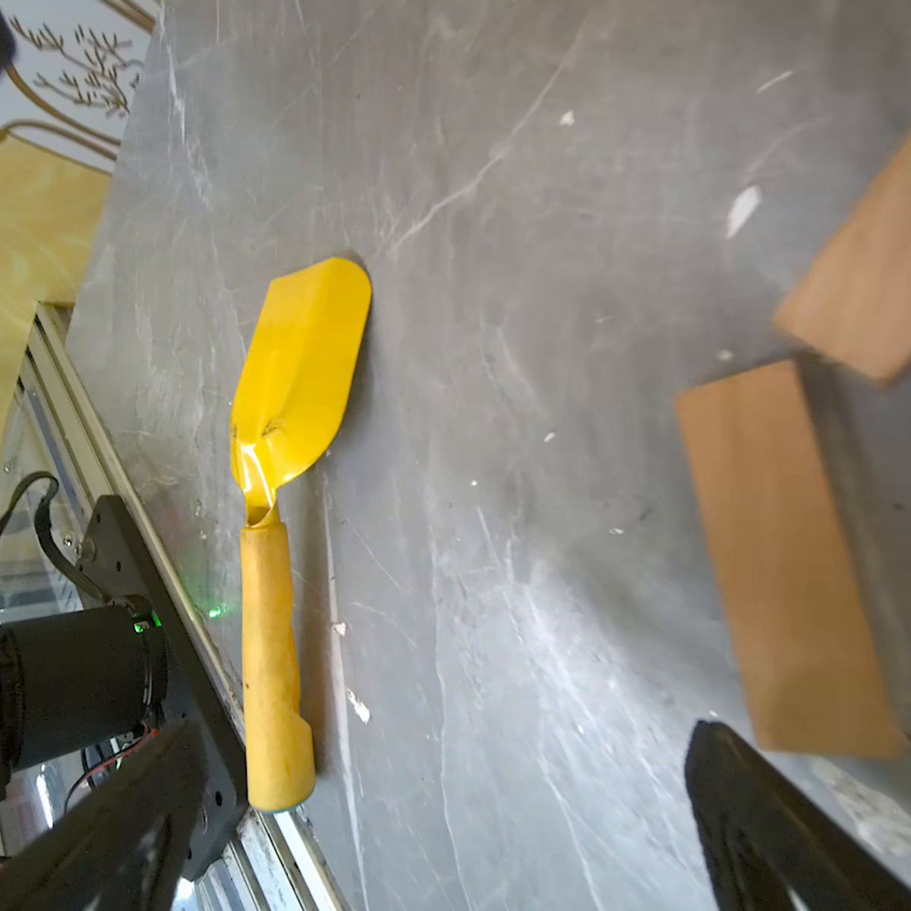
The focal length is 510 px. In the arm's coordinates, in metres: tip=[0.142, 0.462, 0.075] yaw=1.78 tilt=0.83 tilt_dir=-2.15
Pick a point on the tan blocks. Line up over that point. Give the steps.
Tan blocks: at (786, 552)
Going straight down, the gripper lands at: (572, 668)
Offset right in the image ≈ 0.052 m
Offset up in the image ≈ 0.034 m
Image right, in the arm's axes = (cos(yaw), sin(yaw)) = (cos(1.78), sin(1.78)) = (-0.208, 0.978)
Image up, in the arm's axes = (-sin(yaw), cos(yaw)) = (-0.978, -0.208)
Move = offset right · image right + offset up · image up = 0.052 · (-0.208, 0.978) + 0.034 · (-0.978, -0.208) = (-0.044, 0.044) m
Target = tip + move = (0.142, 0.462) + (-0.044, 0.044) = (0.098, 0.506) m
Distance to move = √((-0.044)² + 0.044²) = 0.062 m
Lined up to begin with (within 0.02 m)? 0.062 ≥ 0.02, so no
